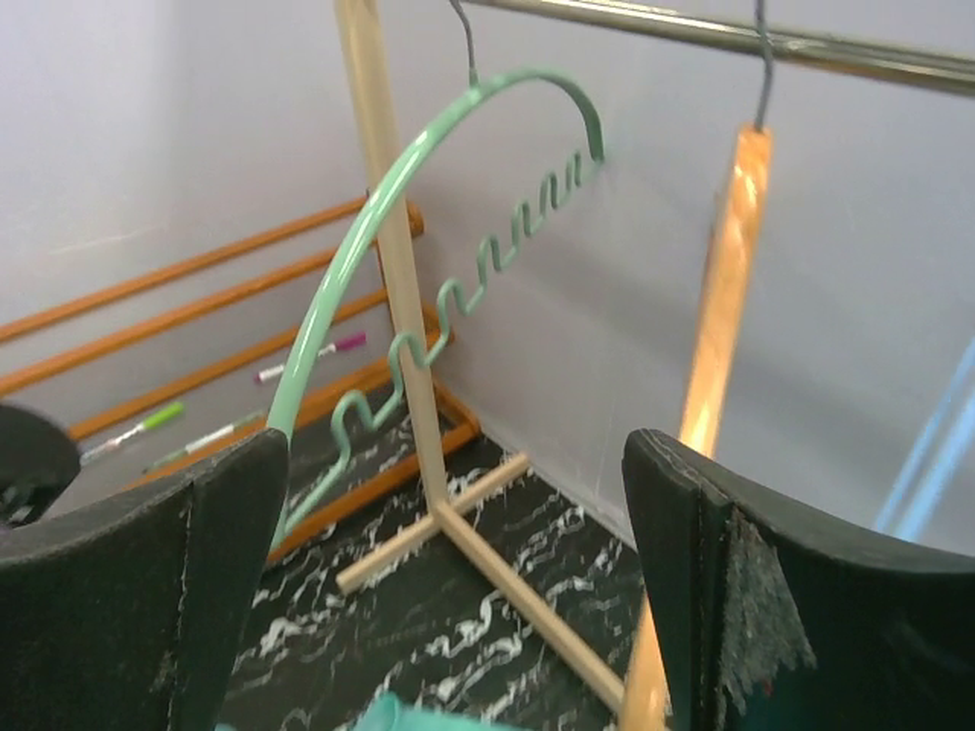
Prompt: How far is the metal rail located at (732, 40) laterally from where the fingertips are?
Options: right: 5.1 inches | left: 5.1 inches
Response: right: 5.1 inches

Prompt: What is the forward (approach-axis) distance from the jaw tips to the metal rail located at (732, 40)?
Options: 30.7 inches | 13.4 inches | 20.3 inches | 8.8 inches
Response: 8.8 inches

